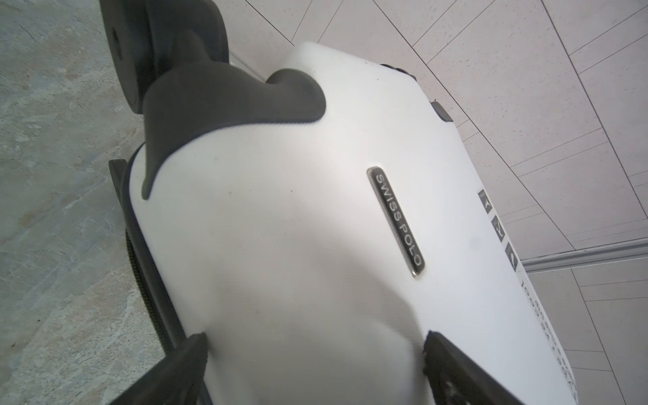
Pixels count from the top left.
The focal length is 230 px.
Tell me the up/down offset of the white shell at pixel (316, 228) relative to the end effector's line of sight in the wrist image.
Answer: 4 cm up.
How far in front of the tool tip does the white shell at pixel (316, 228) sit along the approach axis, ignoring sideways offset?
Answer: 2 cm.
